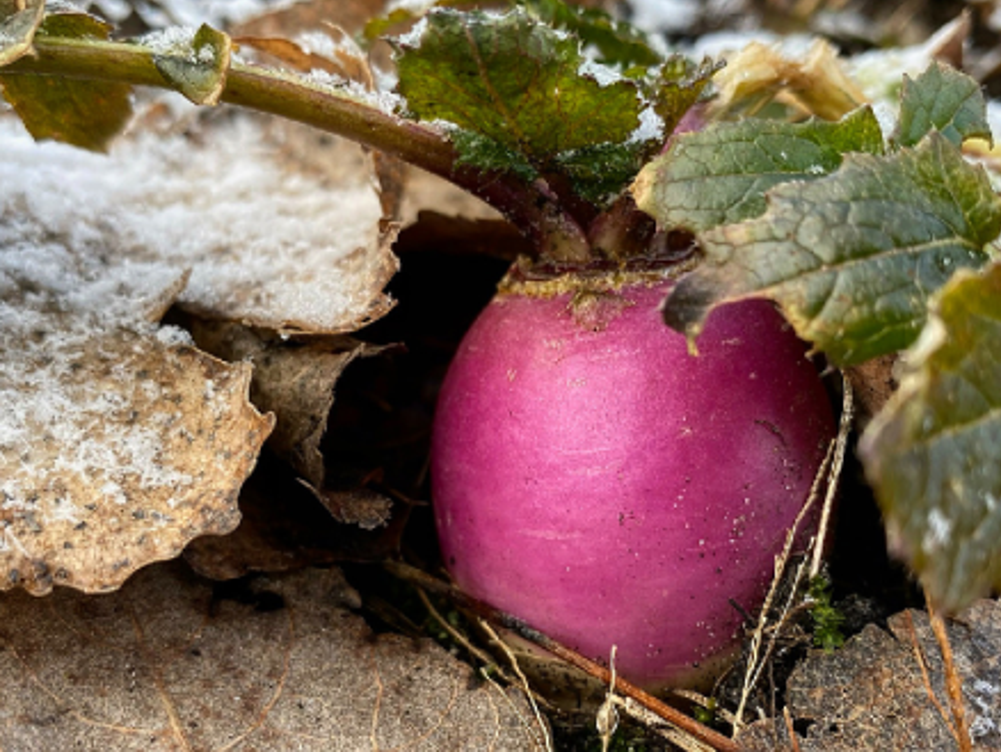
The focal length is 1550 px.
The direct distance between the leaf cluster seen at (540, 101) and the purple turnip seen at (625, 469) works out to seven centimetres.
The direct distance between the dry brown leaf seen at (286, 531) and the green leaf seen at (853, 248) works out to thirteen centimetres.
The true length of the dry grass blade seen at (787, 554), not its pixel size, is seven centimetres.
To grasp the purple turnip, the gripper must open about seven centimetres.
